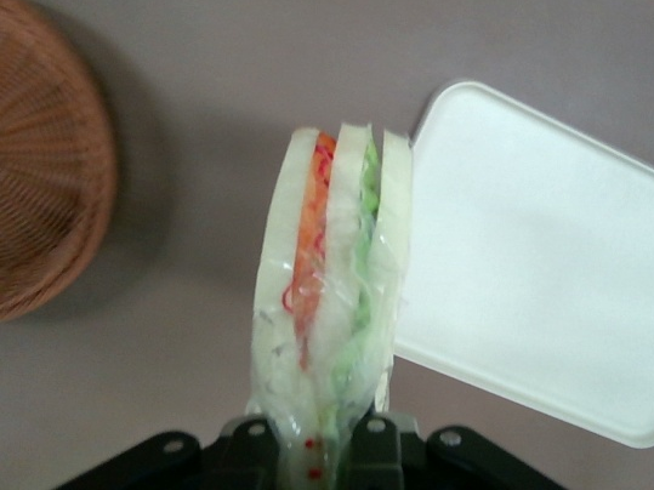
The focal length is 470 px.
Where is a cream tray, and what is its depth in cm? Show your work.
Pixel: (569, 272)
Endpoints: (501, 395), (620, 153)
Span in the image = √((620 − 501)² + (395 − 153)²) = 270 px
Physical span ≈ 26.9 cm
Distance from the camera = focal length × physical span ÷ span in the image = 470 × 26.9 ÷ 270 = 46.8 cm
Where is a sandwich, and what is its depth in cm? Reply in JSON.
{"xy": [330, 272], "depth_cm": 13.6}
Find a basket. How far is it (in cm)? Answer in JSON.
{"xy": [50, 158], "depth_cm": 40.5}
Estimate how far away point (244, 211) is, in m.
0.437
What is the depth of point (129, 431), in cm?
48.1
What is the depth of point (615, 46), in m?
0.417
